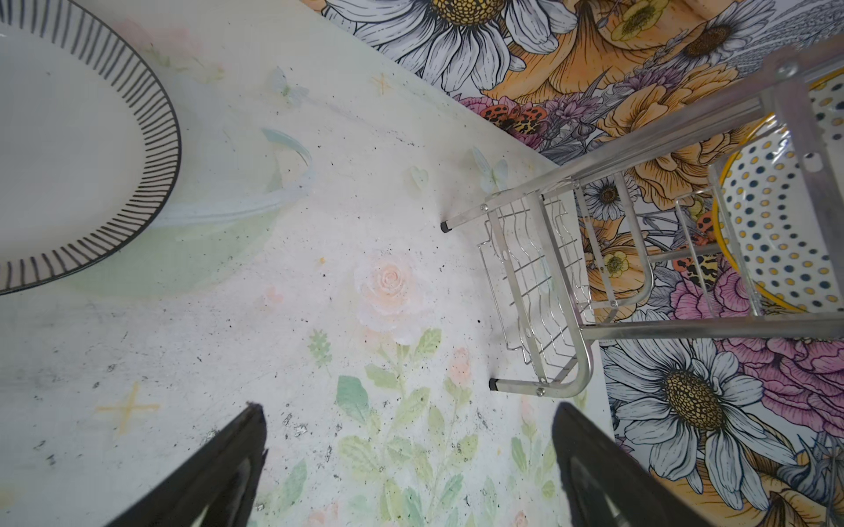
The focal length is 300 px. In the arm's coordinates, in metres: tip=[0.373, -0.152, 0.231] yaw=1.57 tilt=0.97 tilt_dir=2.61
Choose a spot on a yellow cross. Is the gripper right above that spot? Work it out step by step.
Yellow cross: pixel (130, 407)
Spot straight below the gripper: (260, 384)
Offset right in the image: about -0.083 m
Offset up in the image: about -0.010 m
Image right, in the arm's axes = (cos(yaw), sin(yaw)) = (cos(1.57), sin(1.57)) = (0.001, 1.000)
Image up, in the arm's axes = (-sin(yaw), cos(yaw)) = (-1.000, 0.001)
Move = offset right * image right + offset up * image up = -0.083 * (0.001, 1.000) + (-0.010) * (-1.000, 0.001) = (0.010, -0.083) m
Target = tip + move = (0.373, -0.152) + (0.010, -0.083) = (0.383, -0.235) m
Length of the move = sqrt(0.010^2 + (-0.083)^2) = 0.084 m
Lined up (within 0.02 m)? 0.084 >= 0.02, so no
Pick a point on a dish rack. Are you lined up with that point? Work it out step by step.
Dish rack: pixel (576, 324)
Spot straight below the gripper: (260, 384)
Offset right in the image: about 0.273 m
Offset up in the image: about 0.050 m
Image right, in the arm's axes = (cos(yaw), sin(yaw)) = (cos(1.57), sin(1.57)) = (0.001, 1.000)
Image up, in the arm's axes = (-sin(yaw), cos(yaw)) = (-1.000, 0.001)
Move = offset right * image right + offset up * image up = 0.273 * (0.001, 1.000) + 0.050 * (-1.000, 0.001) = (-0.050, 0.273) m
Target = tip + move = (0.373, -0.152) + (-0.050, 0.273) = (0.323, 0.121) m
Length of the move = sqrt((-0.050)^2 + 0.273^2) = 0.278 m
Lined up (within 0.02 m)? 0.278 >= 0.02, so no
